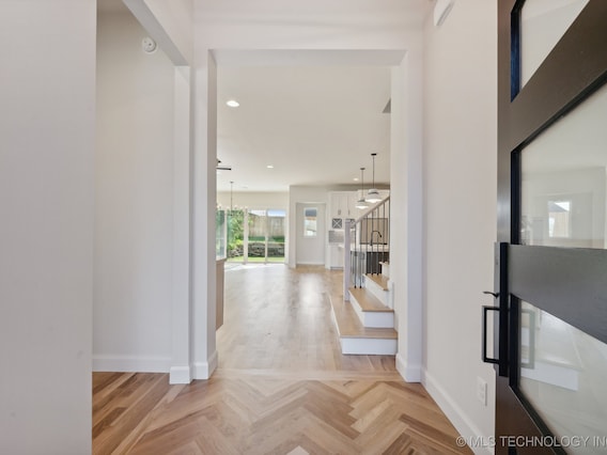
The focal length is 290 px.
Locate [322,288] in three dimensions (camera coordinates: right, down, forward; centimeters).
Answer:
(40, 129, 600)

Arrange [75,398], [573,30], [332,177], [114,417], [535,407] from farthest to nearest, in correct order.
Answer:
[332,177] > [114,417] > [75,398] > [535,407] > [573,30]

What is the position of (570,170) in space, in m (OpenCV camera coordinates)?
(0.65, -0.14, 0.69)

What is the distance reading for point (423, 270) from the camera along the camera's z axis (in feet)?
7.08

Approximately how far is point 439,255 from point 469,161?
0.66 metres

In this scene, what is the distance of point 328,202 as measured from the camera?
950cm

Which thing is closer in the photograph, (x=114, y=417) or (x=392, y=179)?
(x=114, y=417)

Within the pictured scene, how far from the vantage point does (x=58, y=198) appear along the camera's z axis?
102 cm

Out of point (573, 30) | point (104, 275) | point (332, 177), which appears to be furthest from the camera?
point (332, 177)

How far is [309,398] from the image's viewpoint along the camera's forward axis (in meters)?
1.96

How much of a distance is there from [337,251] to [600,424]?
8807 millimetres

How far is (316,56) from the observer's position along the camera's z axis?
2.27 meters

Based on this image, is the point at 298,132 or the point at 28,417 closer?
the point at 28,417

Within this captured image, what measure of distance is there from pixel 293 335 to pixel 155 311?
1.50m

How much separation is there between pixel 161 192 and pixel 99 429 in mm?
1594

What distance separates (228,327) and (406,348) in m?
2.19

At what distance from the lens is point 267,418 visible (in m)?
1.76

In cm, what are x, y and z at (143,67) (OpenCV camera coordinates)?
(-129, -129, 234)

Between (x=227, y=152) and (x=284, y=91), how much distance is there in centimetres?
291

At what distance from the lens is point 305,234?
34.0 feet

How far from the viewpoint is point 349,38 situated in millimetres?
2190

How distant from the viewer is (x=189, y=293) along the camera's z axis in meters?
2.15

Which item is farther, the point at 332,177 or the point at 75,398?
the point at 332,177
